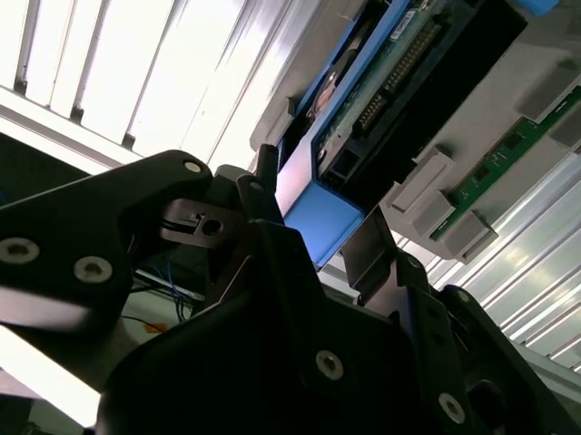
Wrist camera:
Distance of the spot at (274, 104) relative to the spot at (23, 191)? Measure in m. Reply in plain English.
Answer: 1.318 m
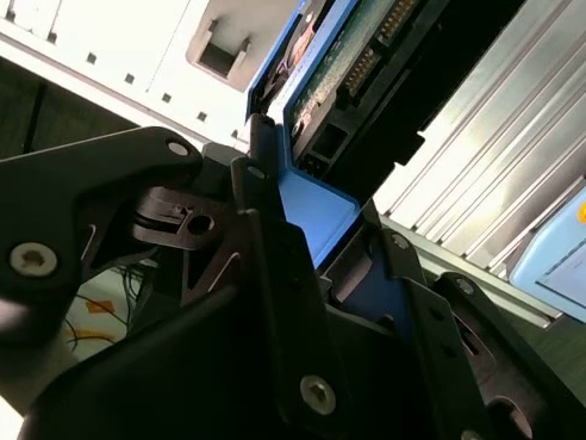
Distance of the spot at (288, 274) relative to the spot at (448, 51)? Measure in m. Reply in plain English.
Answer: 0.073 m
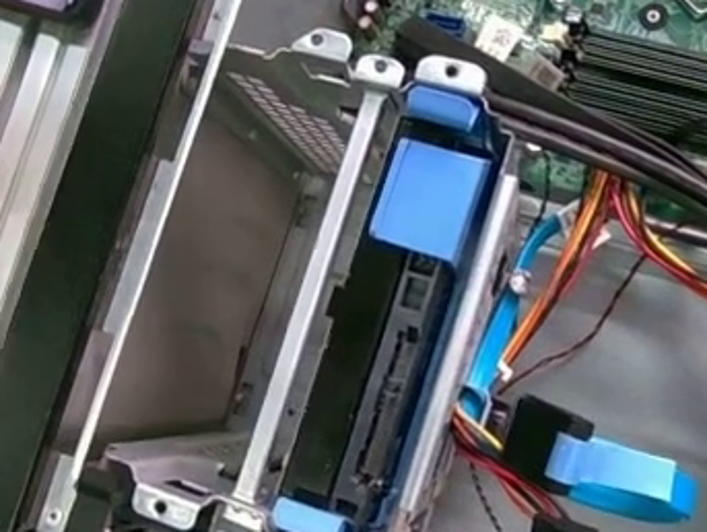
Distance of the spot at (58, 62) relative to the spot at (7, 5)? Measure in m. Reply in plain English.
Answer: 0.037 m
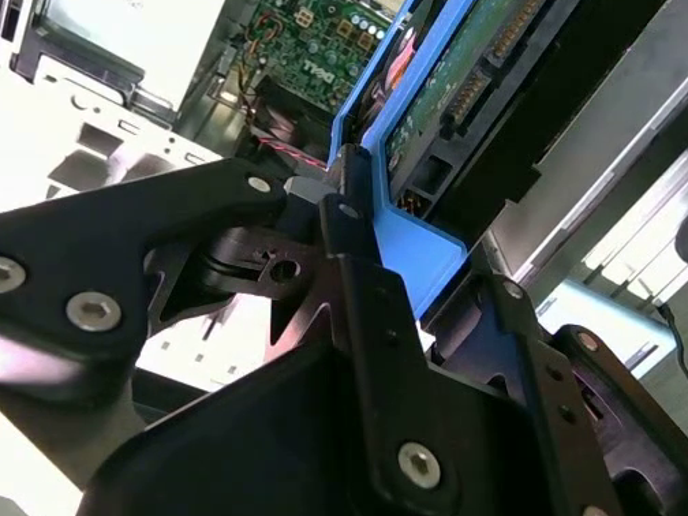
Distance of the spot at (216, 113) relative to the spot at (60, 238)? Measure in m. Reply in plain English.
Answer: 0.331 m
